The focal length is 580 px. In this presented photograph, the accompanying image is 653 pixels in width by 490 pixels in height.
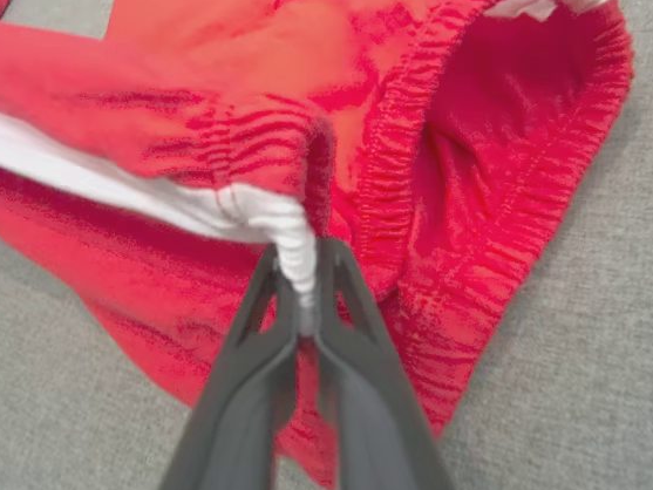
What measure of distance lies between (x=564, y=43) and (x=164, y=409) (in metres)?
0.154

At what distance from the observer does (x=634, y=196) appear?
147 millimetres

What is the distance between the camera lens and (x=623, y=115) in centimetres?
15.9

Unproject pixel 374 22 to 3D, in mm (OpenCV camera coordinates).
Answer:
(15, -68, 175)

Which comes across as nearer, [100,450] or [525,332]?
[525,332]

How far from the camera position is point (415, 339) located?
141 mm

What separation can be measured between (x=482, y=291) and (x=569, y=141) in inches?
1.83

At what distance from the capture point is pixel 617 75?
5.91 inches

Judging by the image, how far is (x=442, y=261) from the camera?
150mm

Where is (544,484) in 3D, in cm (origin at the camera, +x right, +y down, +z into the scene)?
(4.5, 5.0, 12.6)

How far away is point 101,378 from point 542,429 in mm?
137

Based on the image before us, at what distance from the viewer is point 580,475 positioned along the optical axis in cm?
12.4

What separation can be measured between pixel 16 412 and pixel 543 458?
0.177 m

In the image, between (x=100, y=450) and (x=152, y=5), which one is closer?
(x=100, y=450)

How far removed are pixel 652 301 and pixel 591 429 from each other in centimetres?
3.2

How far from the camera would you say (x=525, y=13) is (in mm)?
150

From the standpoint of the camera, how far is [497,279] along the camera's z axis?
14.4cm

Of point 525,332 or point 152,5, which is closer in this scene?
point 525,332

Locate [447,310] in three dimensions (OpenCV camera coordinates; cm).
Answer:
(2.9, 1.6, 14.4)

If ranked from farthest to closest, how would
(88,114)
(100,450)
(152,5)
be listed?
(152,5), (100,450), (88,114)

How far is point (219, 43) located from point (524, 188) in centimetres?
15.3

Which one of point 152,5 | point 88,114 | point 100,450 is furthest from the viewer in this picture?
point 152,5

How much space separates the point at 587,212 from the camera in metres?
0.149
